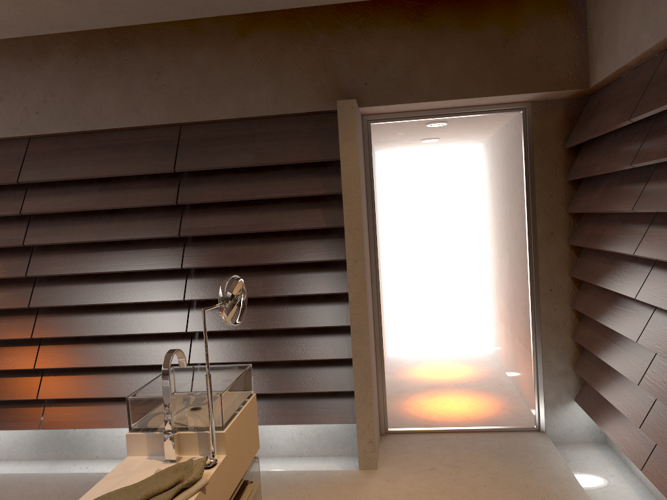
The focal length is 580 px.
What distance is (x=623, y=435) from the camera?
279 cm

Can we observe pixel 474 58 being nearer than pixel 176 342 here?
Yes

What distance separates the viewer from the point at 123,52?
11.2ft

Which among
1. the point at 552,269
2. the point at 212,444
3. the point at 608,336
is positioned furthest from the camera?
the point at 552,269

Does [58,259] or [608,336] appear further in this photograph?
[58,259]

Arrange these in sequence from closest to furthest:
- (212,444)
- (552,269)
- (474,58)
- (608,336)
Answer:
(212,444), (608,336), (474,58), (552,269)

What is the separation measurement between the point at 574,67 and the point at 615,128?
0.69 metres

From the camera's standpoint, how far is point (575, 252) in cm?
344

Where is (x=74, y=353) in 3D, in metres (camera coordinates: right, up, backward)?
(-1.59, -0.63, -3.54)

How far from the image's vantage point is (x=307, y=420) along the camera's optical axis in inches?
132

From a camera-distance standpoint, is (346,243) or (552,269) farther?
(552,269)

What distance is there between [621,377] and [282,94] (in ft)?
7.72

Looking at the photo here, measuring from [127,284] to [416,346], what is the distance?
5.93 feet

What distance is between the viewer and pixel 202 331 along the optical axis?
3.40m

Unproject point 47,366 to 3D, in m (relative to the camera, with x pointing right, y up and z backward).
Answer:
(-1.74, -0.71, -3.52)

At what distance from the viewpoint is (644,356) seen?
8.40 feet

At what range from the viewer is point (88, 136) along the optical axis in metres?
3.56

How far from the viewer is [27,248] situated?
359cm

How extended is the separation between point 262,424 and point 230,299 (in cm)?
160

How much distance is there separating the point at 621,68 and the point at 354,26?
1.41 meters

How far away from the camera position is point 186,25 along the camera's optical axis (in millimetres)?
3374

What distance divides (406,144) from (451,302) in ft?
3.31

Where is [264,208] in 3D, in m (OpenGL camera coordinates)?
(-0.41, 0.25, -3.38)
